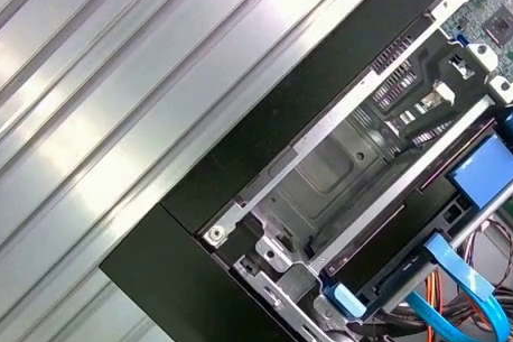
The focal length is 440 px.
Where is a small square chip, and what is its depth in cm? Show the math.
Pixel: (503, 26)
Opposite edges: (492, 16), (512, 36)
Apparent span = sqrt((512 - 492)^2 + (36 - 16)^2) = 28 px
Physical span ≈ 2.1 cm
Distance from the camera = focal length * physical span / apparent span = 440 * 2.1 / 28 = 33.0 cm
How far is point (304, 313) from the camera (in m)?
0.181
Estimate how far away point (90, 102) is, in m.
0.336
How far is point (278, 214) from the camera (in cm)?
34.1
